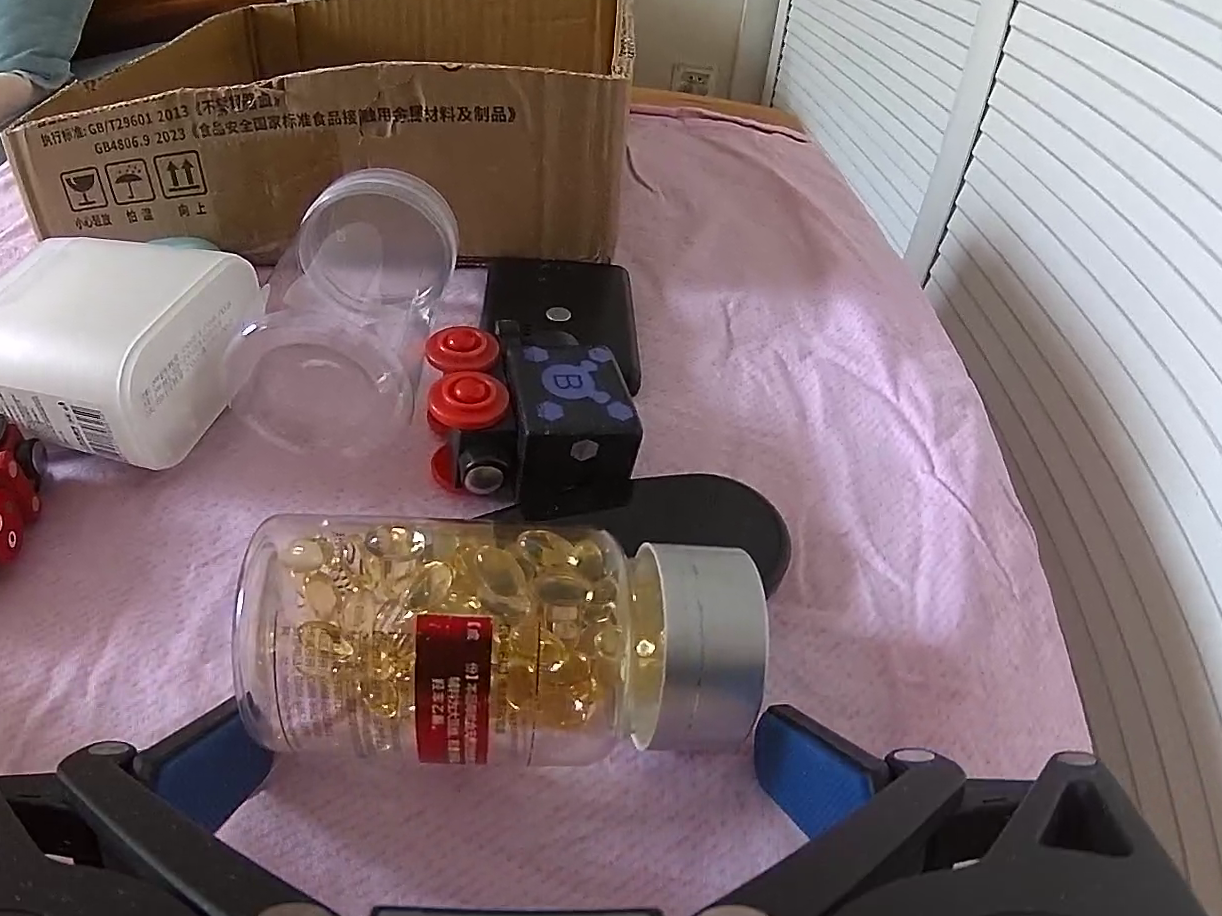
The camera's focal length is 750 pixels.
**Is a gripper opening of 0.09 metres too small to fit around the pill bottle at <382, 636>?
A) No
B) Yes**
A)

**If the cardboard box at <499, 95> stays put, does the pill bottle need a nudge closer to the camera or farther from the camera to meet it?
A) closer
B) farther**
B)

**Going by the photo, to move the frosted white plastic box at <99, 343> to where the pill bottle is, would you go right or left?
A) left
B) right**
B)

